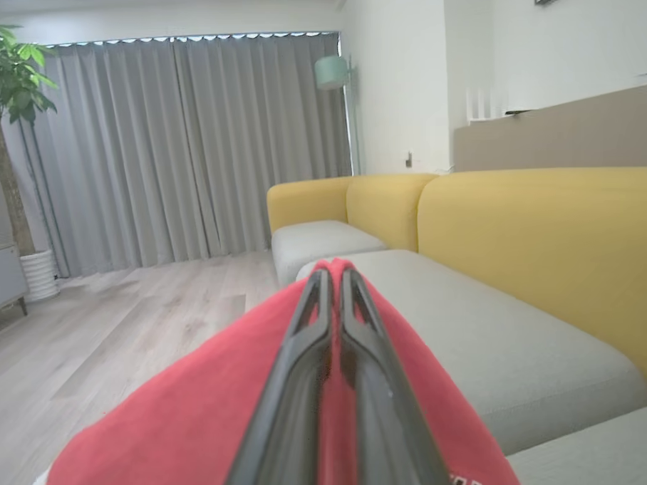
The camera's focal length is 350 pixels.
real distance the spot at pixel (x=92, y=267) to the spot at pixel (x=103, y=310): 4.2 ft.
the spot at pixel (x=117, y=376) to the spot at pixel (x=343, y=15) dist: 11.1 ft.
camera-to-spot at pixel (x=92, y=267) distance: 10.7 ft.
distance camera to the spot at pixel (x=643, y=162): 3.0 ft.
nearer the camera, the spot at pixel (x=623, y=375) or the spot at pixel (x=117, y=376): The spot at pixel (x=623, y=375).
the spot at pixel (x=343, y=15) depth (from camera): 10.6 ft.
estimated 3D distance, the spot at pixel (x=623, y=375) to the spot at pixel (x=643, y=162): 2.1 ft.
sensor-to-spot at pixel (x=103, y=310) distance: 7.3 ft.
